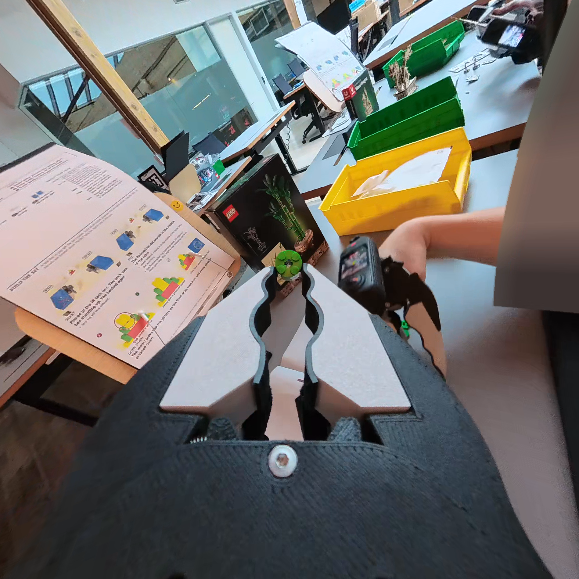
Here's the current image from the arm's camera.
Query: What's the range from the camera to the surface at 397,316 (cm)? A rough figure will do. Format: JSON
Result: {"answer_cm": 32}
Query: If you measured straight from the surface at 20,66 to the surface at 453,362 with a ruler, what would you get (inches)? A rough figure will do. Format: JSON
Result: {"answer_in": 193}
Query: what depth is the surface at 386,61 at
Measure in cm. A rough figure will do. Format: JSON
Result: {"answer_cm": 150}
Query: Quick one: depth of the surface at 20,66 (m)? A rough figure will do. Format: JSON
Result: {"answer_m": 2.82}
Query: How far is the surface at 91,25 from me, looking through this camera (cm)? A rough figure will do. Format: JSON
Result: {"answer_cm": 337}
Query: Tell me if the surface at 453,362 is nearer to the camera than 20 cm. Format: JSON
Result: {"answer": false}
